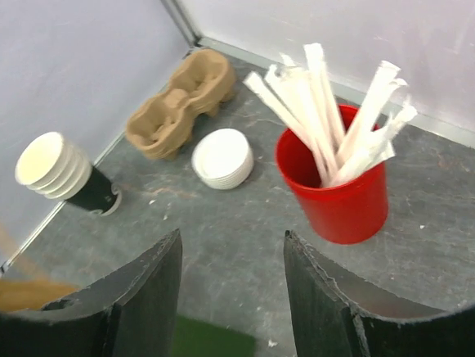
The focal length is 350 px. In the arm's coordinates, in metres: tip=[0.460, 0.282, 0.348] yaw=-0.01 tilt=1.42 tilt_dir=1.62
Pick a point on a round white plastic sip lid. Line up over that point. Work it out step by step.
Round white plastic sip lid: pixel (221, 151)
Where the gripper would land: (333, 342)
Error right in the picture ~ -0.126 m
Error up in the picture ~ 0.277 m
Picture right, in the arm's axes = (cos(yaw), sin(yaw)) = (cos(-0.01), sin(-0.01)) = (1.000, -0.010)
Picture up, in the arm's axes = (-sin(yaw), cos(yaw)) = (0.010, 1.000)
Move = error right * picture right + error up * picture up = -0.126 * (1.000, -0.010) + 0.277 * (0.010, 1.000) = (-0.123, 0.278) m
Goal = tip + move = (0.460, 0.282) + (-0.123, 0.278) = (0.337, 0.560) m
Distance to move = sqrt((-0.123)**2 + 0.278**2) = 0.304 m
Lined up before moving (within 0.02 m)? 0.304 >= 0.02, so no
